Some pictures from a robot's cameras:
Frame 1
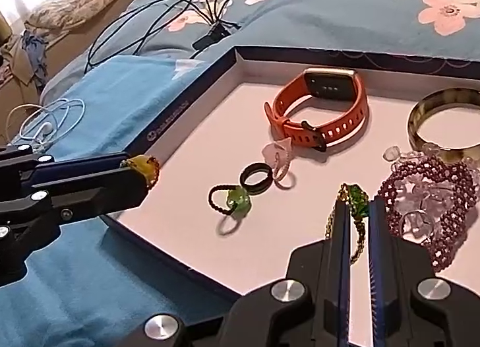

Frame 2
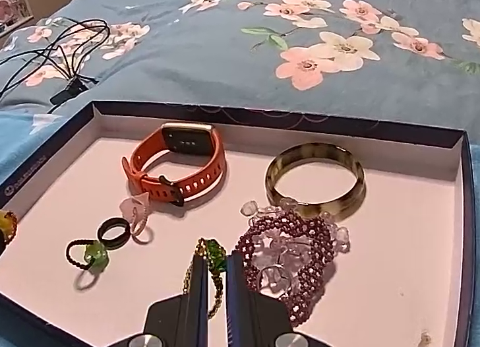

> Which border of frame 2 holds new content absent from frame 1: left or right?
right
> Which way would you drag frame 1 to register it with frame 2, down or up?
down
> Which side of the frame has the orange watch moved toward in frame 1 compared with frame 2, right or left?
right
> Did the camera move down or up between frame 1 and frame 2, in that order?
up
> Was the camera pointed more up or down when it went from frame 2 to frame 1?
down
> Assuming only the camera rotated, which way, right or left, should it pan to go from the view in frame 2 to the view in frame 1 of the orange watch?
left
